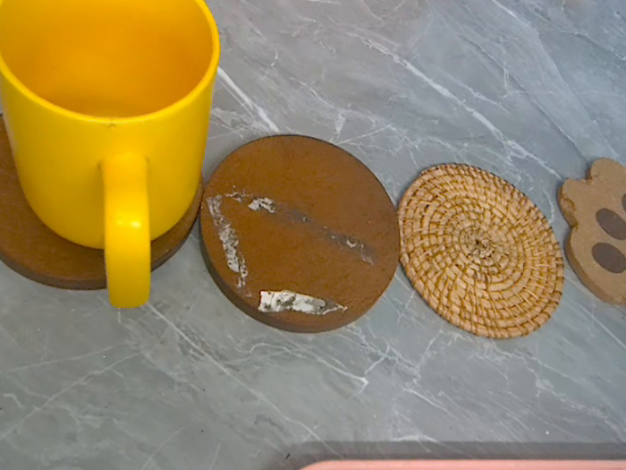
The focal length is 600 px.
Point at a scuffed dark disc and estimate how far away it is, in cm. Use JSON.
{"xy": [298, 230], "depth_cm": 31.7}
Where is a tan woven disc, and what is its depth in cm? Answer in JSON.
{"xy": [479, 248], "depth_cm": 35.3}
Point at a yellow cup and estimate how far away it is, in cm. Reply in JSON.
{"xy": [104, 91], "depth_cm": 28.8}
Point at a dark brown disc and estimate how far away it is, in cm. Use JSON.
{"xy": [10, 239], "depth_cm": 27.5}
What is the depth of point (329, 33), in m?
0.419
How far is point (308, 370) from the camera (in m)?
0.293
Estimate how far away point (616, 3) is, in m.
0.542
